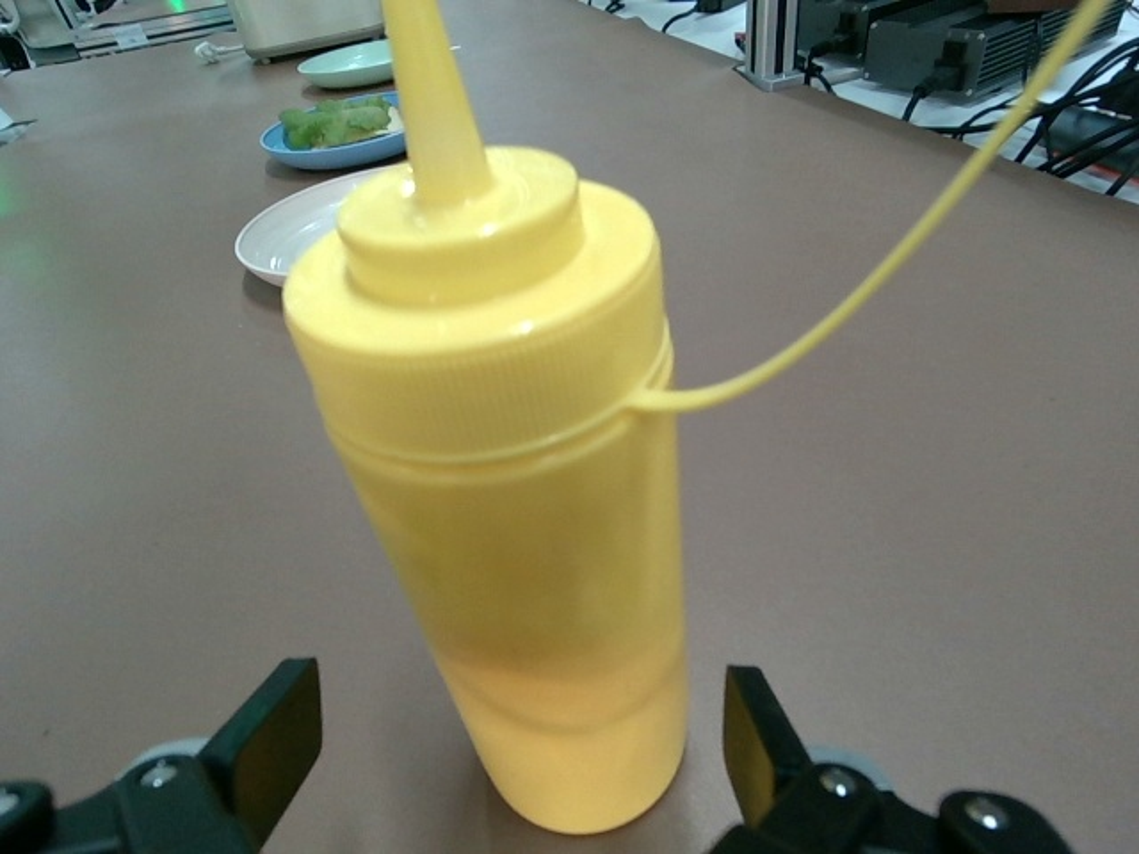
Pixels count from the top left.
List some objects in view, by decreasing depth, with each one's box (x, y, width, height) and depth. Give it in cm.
- white plate: [297, 41, 96, 48], 101.0 cm
- green lettuce: [279, 96, 113, 53], 68.3 cm
- blue plate: [260, 93, 146, 78], 66.4 cm
- white plate: [235, 169, 148, 117], 52.2 cm
- yellow squeeze bottle: [283, 0, 404, 833], 8.9 cm

